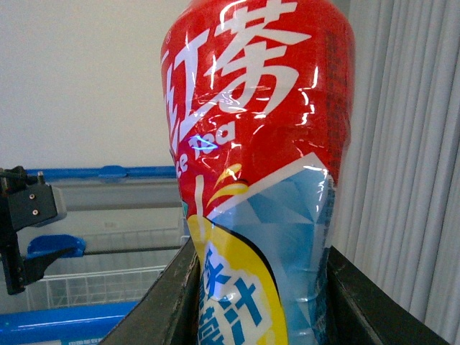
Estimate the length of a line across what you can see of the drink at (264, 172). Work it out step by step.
Physical size: about 4.2 cm
Endpoints: (176, 172), (339, 172)
Size in the image = 339 - 176 = 163 px
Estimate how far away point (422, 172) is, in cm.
52.0
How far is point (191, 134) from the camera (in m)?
0.074
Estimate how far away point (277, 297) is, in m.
0.065
